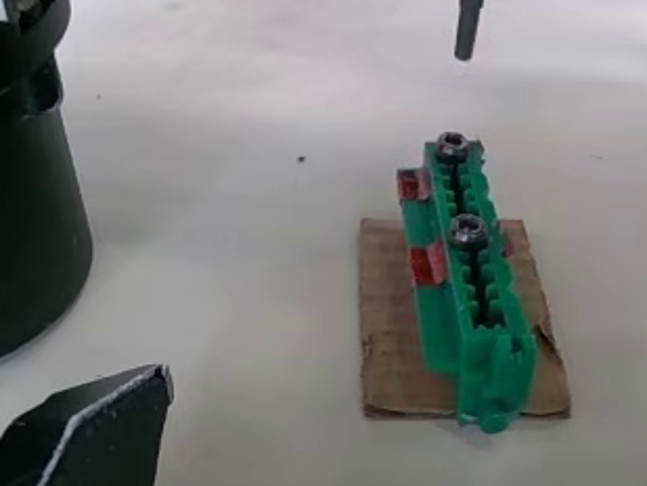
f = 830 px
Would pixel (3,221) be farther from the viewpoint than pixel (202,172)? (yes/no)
no
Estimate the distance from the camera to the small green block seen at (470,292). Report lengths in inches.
4.4 in
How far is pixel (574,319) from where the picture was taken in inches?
4.9 in
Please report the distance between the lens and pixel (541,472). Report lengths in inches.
4.1 in
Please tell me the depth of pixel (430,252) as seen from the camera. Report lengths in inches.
4.9 in
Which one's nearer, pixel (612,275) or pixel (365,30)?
pixel (612,275)
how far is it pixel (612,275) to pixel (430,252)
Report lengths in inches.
1.3 in
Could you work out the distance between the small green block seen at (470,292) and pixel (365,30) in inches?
4.2 in
